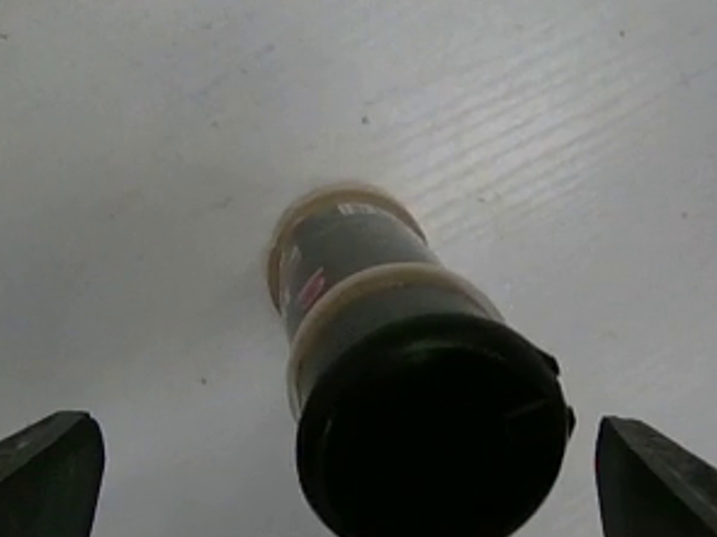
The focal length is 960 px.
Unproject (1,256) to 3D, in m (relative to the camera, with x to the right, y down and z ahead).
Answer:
(-0.083, -0.003, 0.225)

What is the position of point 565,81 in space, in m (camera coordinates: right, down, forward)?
(0.050, -0.045, 0.232)

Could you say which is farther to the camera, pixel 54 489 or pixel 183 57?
pixel 183 57

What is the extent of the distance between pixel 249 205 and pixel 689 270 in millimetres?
116

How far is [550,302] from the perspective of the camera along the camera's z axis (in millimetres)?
248

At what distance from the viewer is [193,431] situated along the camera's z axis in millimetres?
244

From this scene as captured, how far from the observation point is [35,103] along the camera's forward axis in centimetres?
21.7

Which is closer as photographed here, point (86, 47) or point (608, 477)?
point (608, 477)

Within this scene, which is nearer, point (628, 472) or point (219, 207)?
point (628, 472)

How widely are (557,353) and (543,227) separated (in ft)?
0.12

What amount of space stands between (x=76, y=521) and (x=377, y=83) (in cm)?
12.7

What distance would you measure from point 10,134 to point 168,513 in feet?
0.34

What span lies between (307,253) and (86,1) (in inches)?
2.95

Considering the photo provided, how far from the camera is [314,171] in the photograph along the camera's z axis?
0.23m

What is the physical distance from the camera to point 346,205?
0.23 metres

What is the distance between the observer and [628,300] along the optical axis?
0.25 m

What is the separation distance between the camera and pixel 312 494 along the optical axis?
0.14m

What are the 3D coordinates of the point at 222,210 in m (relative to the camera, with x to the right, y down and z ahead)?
(-0.032, -0.014, 0.229)

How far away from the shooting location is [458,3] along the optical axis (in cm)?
22.4

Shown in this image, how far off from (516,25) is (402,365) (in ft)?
0.40

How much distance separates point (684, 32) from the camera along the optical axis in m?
0.23
